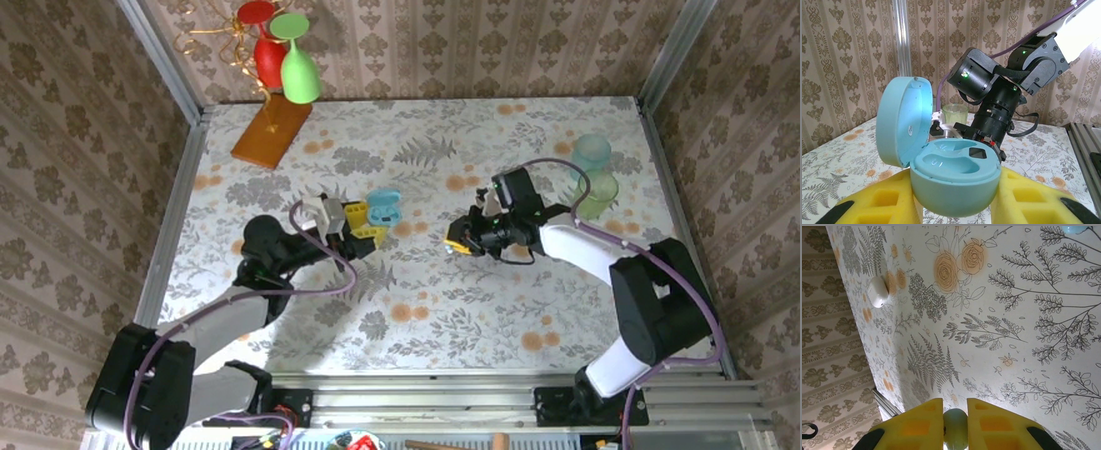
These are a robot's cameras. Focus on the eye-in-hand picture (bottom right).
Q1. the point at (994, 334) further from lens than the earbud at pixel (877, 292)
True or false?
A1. False

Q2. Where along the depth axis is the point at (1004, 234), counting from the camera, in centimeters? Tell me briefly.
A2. Relative to the camera, the point at (1004, 234) sits at a depth of 13.3 cm.

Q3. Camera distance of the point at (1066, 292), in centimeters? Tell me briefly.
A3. The distance between the lens and the point at (1066, 292) is 11.4 cm.

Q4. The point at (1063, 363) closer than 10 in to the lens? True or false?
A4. True

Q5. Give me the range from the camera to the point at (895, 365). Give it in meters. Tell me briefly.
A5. In this image, the depth of the point at (895, 365) is roughly 0.413 m.

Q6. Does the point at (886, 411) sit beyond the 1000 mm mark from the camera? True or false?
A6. False

